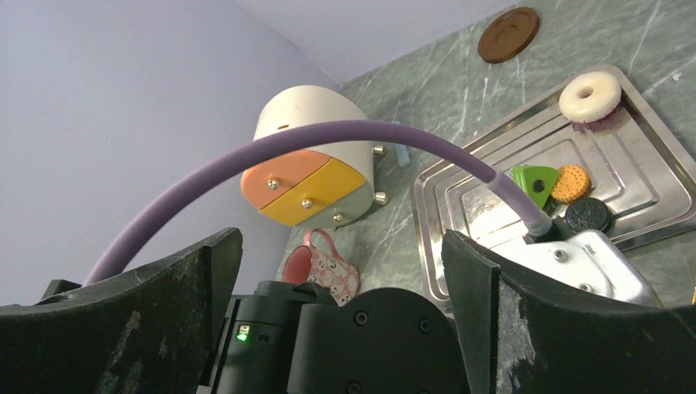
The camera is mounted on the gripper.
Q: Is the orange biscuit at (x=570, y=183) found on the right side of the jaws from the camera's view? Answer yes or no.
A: yes
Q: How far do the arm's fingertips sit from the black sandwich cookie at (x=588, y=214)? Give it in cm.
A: 38.0 cm
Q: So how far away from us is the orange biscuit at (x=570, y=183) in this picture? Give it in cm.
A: 44.0 cm
